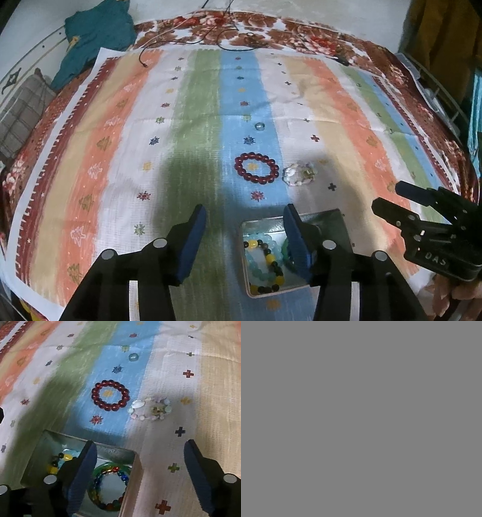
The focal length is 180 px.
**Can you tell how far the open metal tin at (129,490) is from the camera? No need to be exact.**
7 in or so.

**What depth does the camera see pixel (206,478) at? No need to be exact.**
Pixel (206,478) sits about 3 in away.

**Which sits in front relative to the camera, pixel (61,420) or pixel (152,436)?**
Looks like pixel (152,436).

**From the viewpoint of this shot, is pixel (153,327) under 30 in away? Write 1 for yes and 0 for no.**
1

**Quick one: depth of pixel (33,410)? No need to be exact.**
It's roughly 14 in from the lens.

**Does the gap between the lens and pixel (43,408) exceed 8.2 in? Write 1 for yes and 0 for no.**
1

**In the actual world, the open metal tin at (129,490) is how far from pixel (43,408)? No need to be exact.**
My estimate is 10 in.

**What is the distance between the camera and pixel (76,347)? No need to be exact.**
Close to 17 in.

